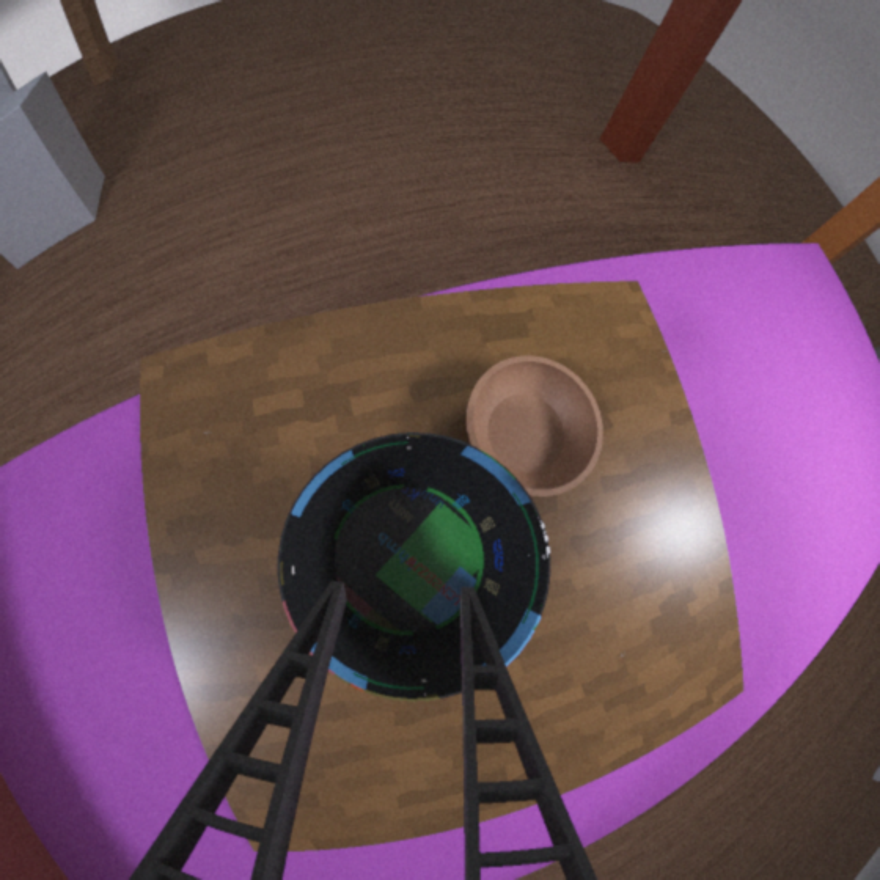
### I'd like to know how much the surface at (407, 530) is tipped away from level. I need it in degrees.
0 deg

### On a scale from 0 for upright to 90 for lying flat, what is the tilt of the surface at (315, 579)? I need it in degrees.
11 deg

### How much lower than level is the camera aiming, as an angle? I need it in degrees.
74 deg

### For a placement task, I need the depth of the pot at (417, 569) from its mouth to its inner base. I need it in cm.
9 centimeters

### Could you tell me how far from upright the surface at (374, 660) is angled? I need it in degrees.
8 deg

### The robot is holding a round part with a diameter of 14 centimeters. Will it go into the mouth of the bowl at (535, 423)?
no

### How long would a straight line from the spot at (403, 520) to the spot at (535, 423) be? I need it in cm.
11 centimeters

